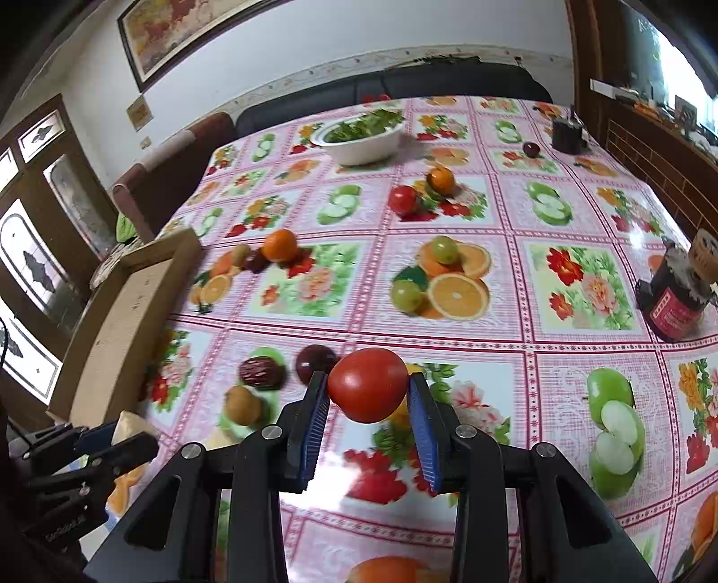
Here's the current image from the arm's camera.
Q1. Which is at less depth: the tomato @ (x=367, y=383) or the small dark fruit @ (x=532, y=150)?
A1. The tomato.

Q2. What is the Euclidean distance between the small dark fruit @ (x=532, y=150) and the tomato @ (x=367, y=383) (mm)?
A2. 412 mm.

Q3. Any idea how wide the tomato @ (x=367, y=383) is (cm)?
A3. 3 cm.

